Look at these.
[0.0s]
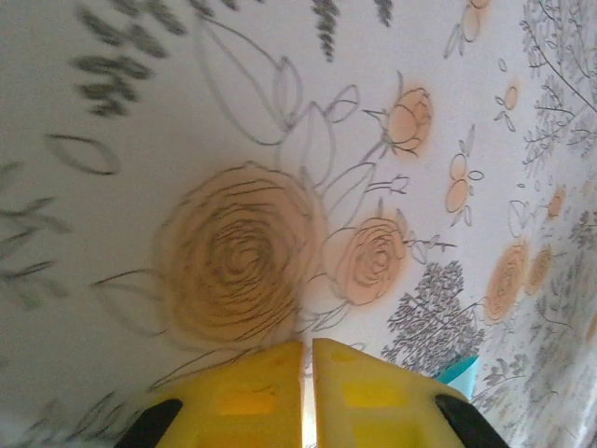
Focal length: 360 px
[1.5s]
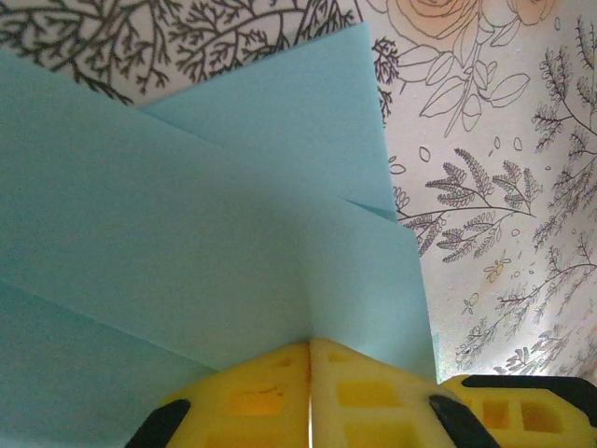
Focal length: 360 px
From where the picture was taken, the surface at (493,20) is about 0.094 m away.
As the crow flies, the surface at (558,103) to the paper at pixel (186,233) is 0.135 m.
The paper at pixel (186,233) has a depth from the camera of 0.064 m.
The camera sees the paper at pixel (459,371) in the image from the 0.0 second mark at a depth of 0.158 m.
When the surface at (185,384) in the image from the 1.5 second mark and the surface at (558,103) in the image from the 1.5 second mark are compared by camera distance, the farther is the surface at (558,103) in the image from the 1.5 second mark.
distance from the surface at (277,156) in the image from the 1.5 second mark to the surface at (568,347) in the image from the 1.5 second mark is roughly 0.262 m
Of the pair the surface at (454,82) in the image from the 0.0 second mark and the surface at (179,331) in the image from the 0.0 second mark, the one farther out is the surface at (454,82) in the image from the 0.0 second mark.
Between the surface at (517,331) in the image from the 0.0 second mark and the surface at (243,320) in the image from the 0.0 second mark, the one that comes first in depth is the surface at (243,320) in the image from the 0.0 second mark.
